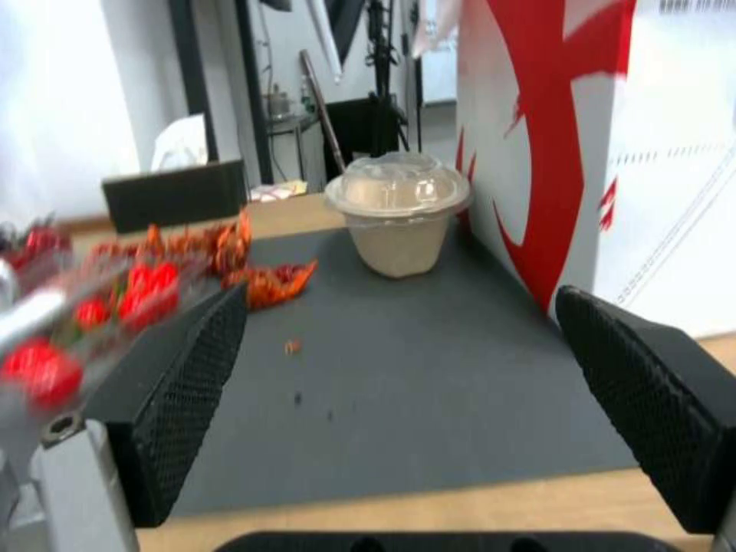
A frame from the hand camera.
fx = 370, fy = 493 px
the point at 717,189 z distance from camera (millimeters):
223
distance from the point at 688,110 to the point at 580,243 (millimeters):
76
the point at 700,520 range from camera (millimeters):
72
